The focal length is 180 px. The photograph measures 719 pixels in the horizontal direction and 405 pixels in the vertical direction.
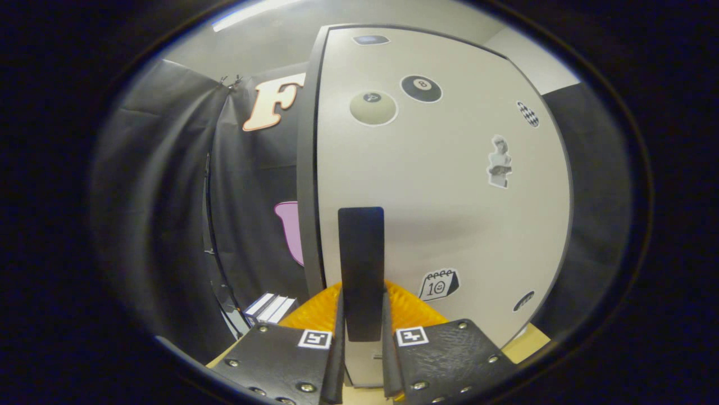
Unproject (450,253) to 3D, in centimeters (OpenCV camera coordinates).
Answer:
(7.9, 4.5, 15.0)

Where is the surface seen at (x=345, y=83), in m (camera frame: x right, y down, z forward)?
(-0.017, -0.137, 0.135)

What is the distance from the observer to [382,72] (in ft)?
0.441

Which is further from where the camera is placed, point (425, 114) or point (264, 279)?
point (264, 279)

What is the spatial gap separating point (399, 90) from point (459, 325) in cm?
20.6

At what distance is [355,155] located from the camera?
0.140 meters

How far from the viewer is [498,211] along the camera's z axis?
0.482 ft

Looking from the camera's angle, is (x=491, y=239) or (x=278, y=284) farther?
(x=278, y=284)

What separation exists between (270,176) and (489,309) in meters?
0.724

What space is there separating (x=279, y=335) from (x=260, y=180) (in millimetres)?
672

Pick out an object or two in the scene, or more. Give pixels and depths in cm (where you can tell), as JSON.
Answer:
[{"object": "ceiling light", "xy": [247, 14]}, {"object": "black vertical handle", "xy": [362, 253], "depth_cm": 12.0}, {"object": "white cabinet door", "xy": [438, 197], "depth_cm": 14.4}]

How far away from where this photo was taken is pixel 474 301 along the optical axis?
0.520 ft

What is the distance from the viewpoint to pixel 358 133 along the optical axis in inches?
5.45

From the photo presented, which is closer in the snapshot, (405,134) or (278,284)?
(405,134)

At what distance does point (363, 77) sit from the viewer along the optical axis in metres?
0.135

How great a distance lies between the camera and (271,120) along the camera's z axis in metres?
0.573

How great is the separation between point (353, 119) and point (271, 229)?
59.9 cm

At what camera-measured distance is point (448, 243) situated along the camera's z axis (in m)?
0.149
